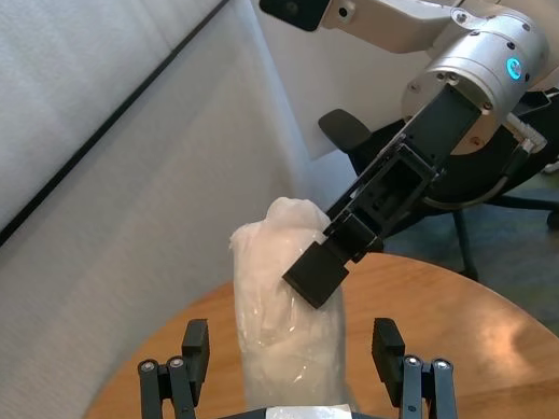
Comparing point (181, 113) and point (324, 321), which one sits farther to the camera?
point (181, 113)

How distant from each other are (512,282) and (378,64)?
2.387 feet

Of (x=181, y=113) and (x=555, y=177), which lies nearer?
(x=181, y=113)

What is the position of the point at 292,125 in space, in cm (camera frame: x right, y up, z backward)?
(3.9, 25.9, -130.5)

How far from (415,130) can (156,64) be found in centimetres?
67.6

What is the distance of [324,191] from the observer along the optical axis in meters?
1.468

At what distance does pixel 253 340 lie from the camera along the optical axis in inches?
6.23

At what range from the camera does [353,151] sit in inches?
42.11

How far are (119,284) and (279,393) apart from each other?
54.1 cm

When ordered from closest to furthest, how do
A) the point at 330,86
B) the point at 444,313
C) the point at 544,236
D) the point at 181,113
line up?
the point at 444,313, the point at 181,113, the point at 330,86, the point at 544,236

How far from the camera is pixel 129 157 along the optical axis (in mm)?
683

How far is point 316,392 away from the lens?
15.3 centimetres

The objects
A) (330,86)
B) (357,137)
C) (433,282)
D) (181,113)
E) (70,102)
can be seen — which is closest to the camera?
(433,282)

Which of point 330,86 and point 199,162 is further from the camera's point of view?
point 330,86

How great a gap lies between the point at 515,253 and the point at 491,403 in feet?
3.509

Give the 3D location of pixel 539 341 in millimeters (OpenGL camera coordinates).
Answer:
(236, -121, -390)

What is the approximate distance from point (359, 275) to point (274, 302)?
15.38 inches

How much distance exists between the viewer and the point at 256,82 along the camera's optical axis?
1129 mm

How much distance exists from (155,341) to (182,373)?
0.501 m

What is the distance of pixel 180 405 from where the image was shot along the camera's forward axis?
0.123 meters

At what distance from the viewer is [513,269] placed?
1259 mm

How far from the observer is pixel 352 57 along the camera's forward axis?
44.44 inches

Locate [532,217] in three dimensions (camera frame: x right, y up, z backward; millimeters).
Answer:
(807, -24, -1369)
